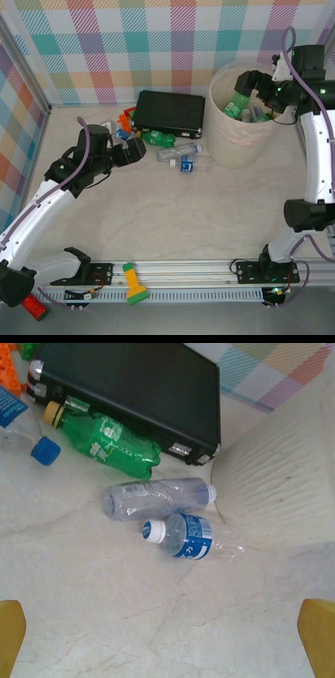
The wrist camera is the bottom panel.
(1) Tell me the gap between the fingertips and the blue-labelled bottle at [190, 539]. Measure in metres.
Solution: roughly 0.275 meters
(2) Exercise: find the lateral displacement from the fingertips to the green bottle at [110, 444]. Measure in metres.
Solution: left: 0.062 meters
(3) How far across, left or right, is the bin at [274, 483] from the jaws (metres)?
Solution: right: 0.161 meters
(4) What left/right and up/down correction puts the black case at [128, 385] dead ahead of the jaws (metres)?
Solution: left: 0.042 meters / up: 0.063 meters
